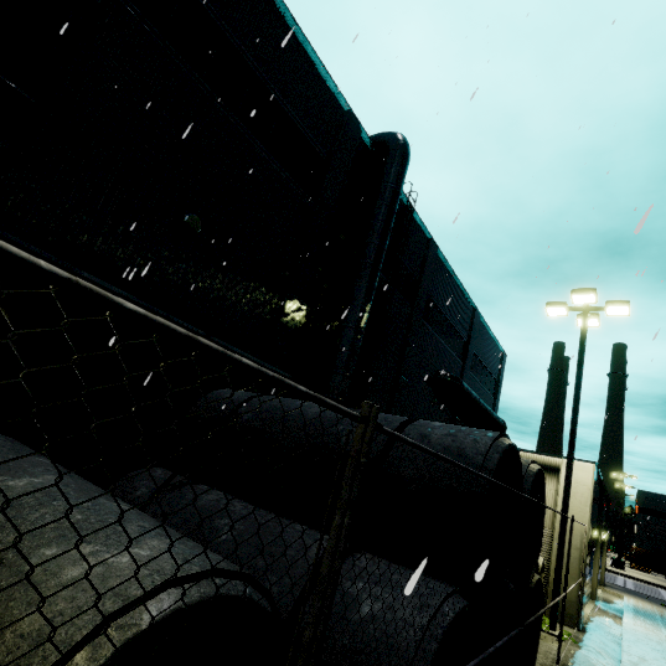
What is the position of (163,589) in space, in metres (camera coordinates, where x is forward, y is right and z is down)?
(2.24, -0.97, 1.49)

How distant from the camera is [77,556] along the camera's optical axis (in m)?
2.54

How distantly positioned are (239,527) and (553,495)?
12532mm

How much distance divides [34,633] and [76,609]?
192 millimetres

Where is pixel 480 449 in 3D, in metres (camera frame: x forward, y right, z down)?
(4.42, 1.71, 1.36)

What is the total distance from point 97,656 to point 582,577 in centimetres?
1452

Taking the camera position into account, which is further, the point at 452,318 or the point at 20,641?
the point at 452,318

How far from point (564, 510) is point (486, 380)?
1954 cm

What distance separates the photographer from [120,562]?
245 cm

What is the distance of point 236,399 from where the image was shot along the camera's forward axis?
7.29 m

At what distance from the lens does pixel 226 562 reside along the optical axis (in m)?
2.80

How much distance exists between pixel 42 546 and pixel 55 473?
70.0 inches

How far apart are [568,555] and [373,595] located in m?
7.34

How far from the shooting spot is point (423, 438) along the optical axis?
488 centimetres

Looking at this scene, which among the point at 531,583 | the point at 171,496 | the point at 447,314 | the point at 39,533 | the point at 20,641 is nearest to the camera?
the point at 20,641

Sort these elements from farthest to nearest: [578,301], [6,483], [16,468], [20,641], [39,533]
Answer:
1. [578,301]
2. [16,468]
3. [6,483]
4. [39,533]
5. [20,641]

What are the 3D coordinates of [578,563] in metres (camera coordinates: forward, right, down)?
(11.79, 7.80, 7.32)

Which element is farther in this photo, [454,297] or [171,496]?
[454,297]

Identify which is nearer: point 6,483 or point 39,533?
point 39,533

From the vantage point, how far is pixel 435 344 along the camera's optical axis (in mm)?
22060

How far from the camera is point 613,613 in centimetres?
1582

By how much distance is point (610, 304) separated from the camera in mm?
12544

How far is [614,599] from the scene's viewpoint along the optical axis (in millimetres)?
19134
